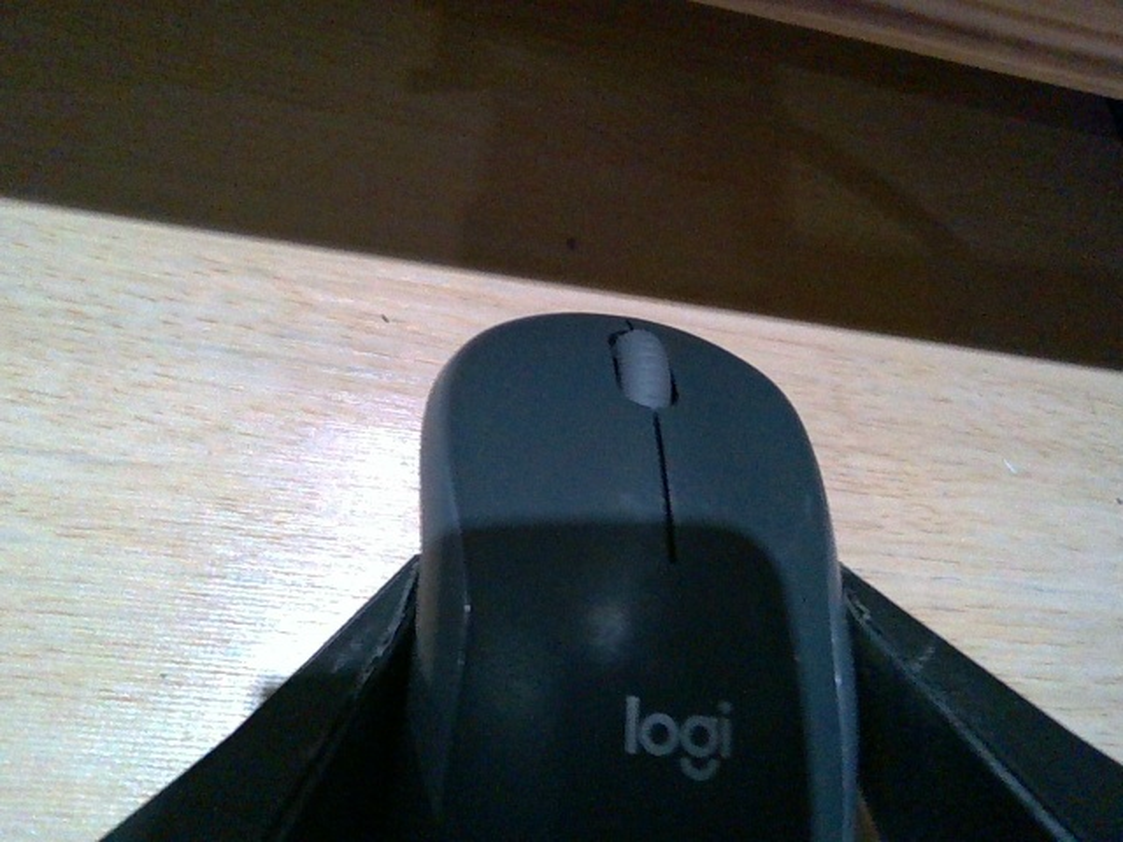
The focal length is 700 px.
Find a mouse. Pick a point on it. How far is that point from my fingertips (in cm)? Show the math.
Where the fingertips would meet: at (617, 586), depth ≈ 10.0 cm
Mouse: at (634, 670), depth ≈ 7.2 cm
Ahead = object depth − fingertip depth = 7.2 − 10.0 = -2.8 cm
Right of the fingertips ≈ 0.0 cm
Down from the fingertips ≈ 0.2 cm
Distance = √(ahead² + right² + down²) = √((-2.8)² + 0.0² + 0.2²) = 2.8 cm
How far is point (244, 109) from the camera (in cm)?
13.5
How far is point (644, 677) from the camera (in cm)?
7.2
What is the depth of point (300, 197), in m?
0.129
